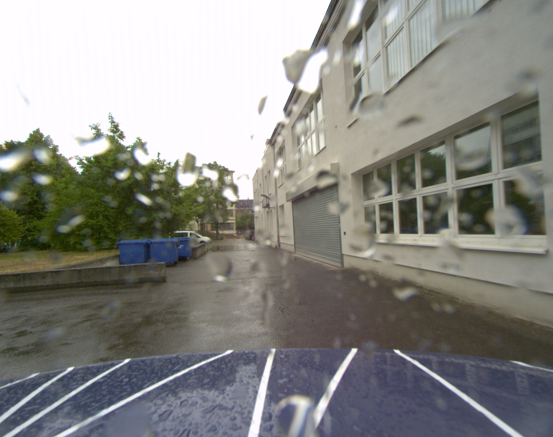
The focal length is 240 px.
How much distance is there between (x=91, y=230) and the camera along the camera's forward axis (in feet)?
44.8

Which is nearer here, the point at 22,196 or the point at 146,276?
the point at 146,276

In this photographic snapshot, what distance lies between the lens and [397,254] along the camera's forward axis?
18.7 feet

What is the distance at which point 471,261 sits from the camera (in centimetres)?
397

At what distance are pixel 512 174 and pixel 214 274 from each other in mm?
8786

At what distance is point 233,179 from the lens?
7791 centimetres

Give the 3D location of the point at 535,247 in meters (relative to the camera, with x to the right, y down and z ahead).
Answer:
(3.55, 0.40, 3.35)

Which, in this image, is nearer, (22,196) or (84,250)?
(84,250)

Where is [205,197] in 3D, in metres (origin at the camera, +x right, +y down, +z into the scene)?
(-13.73, -4.09, 46.68)

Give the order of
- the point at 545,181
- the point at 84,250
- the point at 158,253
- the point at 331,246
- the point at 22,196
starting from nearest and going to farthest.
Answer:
the point at 545,181, the point at 331,246, the point at 158,253, the point at 84,250, the point at 22,196

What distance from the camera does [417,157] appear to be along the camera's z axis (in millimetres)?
5437

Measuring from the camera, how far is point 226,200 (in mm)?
44134

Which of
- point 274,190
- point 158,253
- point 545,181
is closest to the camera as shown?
point 545,181

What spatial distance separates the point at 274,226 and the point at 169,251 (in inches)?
392

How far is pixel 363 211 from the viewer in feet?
25.4

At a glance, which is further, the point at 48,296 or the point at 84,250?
the point at 84,250

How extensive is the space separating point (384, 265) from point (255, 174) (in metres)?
26.9

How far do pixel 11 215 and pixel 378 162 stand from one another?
19812mm

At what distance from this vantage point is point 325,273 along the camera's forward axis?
7.96 m

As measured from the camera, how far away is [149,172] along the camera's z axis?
15221 millimetres

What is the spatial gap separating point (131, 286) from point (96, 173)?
34.1 ft

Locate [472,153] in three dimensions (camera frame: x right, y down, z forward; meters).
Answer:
(4.23, -1.39, 5.34)

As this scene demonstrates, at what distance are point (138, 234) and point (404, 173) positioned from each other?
51.5ft
